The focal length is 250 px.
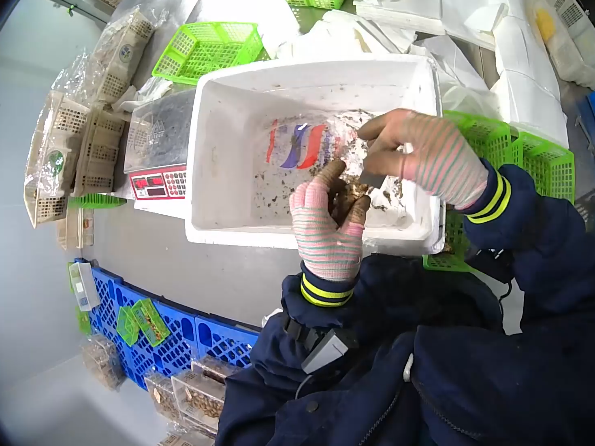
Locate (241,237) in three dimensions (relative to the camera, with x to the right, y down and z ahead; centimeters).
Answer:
(-9.2, 2.3, 40.0)

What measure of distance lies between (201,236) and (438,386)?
0.396 meters

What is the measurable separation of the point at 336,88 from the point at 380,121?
25.2 cm

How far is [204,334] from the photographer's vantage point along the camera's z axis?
1.425 metres

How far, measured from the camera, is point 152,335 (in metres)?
1.481

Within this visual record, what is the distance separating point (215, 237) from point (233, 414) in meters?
0.276

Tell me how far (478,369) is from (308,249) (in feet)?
0.662

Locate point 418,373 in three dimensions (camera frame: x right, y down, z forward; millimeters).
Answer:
(105, 135, 172)

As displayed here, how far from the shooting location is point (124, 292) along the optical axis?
1577 mm

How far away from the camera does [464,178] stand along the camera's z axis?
18.1cm

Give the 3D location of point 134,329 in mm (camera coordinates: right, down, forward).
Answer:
(-1310, 821, 1529)

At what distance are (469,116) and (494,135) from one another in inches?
4.69

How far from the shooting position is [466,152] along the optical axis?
179mm

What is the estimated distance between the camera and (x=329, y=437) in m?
0.144

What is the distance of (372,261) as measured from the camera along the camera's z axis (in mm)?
533

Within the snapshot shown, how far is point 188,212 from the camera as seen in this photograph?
0.404 meters

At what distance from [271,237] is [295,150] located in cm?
26.7

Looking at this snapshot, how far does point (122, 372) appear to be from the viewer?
5.530 feet
